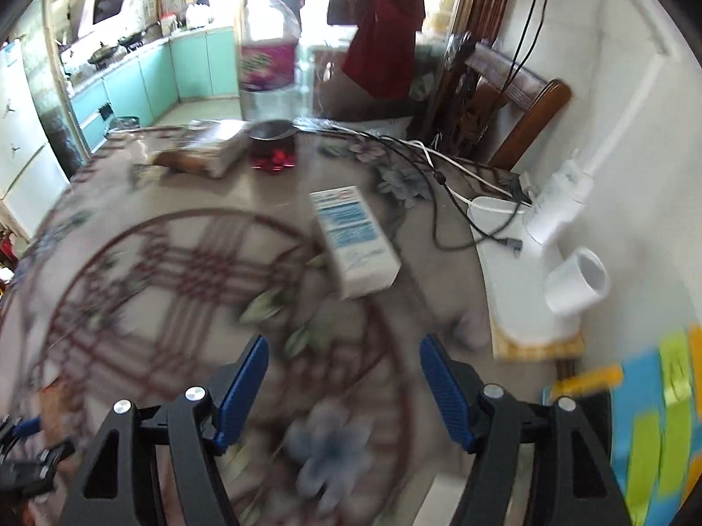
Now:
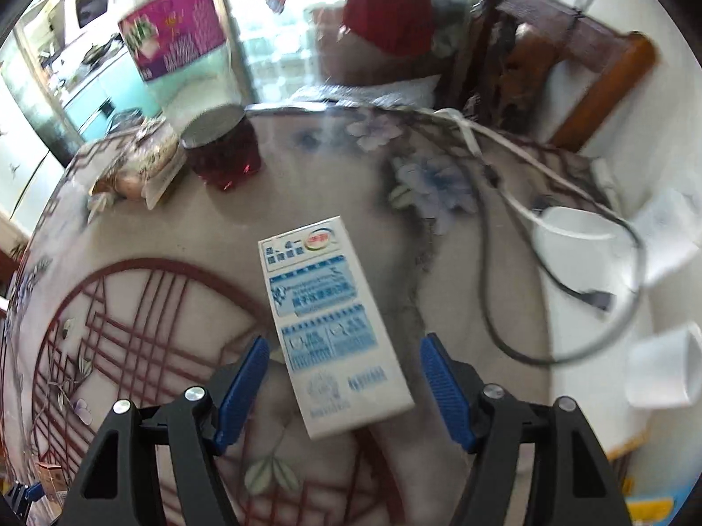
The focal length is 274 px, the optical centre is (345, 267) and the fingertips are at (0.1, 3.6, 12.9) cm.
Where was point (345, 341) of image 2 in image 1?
[362, 236]
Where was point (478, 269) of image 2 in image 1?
[432, 225]
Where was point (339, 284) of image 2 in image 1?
[358, 213]
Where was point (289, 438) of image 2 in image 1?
[321, 309]
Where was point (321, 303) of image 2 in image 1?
[348, 221]
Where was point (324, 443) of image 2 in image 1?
[344, 312]
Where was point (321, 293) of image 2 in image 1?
[348, 216]
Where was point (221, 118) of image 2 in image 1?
[284, 126]
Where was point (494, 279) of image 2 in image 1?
[441, 230]
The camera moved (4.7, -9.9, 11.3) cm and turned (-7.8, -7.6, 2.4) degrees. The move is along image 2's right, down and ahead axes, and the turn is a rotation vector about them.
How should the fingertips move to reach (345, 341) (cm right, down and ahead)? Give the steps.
Match in image 1: (362, 236)
Lens distortion: small
Without the rotation = (362, 236) rotated by (7.8, 7.6, -2.4) degrees = (398, 195)
Disparity in y = 195 − 341 = -146 px
Pixels from centre = 195 − 267 = -72 px
Depth = (focal length × move down − pixels from centre × move ahead) / disparity = (274 × (-9.9) − (-72) × 11.3) / (-146) = (-2712.6 − (-813.6)) / (-146) = -1899 / (-146) = 13.0 cm
Right of the camera = (x − centre x) × depth / focal length = (345 − 345) × 13.0 / 274 = 0.0 cm
Down from the camera = (y − centre y) × depth / focal length = (341 − 267) × 13.0 / 274 = 3.5 cm
Offset = (right, down, depth) − fingertips = (0.0, 3.5, 13.0) − (0.1, 3.6, 12.9) = (-0.1, -0.1, 0.1) cm
Between the fingers? yes
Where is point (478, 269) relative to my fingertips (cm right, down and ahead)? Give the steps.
Match in image 1: (432, 225)
Lens distortion: small
Without the rotation = (432, 225) rotated by (7.8, 7.6, -2.4) degrees = (475, 178)
Disparity in y = 178 − 269 = -91 px
Pixels from centre = 178 − 267 = -89 px
Depth = (focal length × move down − pixels from centre × move ahead) / disparity = (274 × (-9.9) − (-89) × 11.3) / (-91) = (-2712.6 − (-1005.7)) / (-91) = -1706.9 / (-91) = 18.8 cm
Right of the camera ≈ 10.0 cm
Down from the camera ≈ 0.1 cm
Offset = (right, down, depth) − fingertips = (10.0, 0.1, 18.8) − (0.1, 3.6, 12.9) = (9.9, -3.5, 5.9) cm
Between the fingers? no
